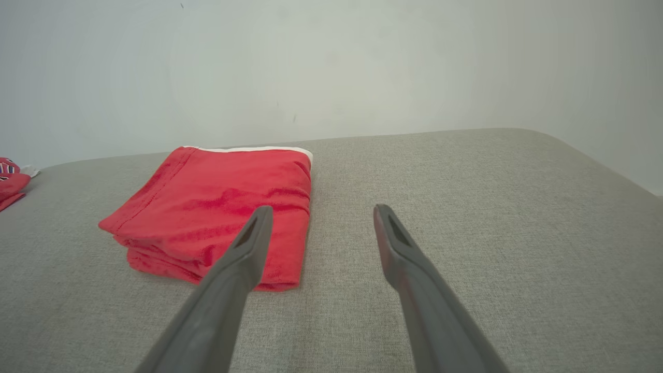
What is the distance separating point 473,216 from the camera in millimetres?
240

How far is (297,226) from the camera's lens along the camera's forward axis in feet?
0.707

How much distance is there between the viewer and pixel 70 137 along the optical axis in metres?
0.639

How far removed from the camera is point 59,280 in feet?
0.716

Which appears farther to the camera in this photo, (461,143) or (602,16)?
(602,16)

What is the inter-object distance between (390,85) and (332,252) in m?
0.465

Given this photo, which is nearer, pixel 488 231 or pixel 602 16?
pixel 488 231

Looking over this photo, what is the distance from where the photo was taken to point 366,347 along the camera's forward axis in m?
0.157

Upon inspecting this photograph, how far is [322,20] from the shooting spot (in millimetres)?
493

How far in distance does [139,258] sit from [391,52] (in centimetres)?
55.3

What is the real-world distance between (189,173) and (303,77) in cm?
39.4

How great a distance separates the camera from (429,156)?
1.134 ft

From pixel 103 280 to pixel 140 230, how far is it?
7.8cm

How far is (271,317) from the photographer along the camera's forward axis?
0.580 feet

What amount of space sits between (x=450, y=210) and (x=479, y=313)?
0.352 ft

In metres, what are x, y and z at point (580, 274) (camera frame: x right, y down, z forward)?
(0.186, 0.052, 0.183)

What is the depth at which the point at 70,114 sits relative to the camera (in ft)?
1.990

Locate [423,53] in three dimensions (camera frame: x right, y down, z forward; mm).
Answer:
(185, -314, 513)

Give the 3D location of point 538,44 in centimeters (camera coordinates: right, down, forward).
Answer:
(41.5, -32.7, 49.1)

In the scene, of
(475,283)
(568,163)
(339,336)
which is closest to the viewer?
(339,336)

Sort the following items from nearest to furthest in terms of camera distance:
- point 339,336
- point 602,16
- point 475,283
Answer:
point 339,336 → point 475,283 → point 602,16

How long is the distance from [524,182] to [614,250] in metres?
0.106

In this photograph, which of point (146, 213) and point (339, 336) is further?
point (146, 213)
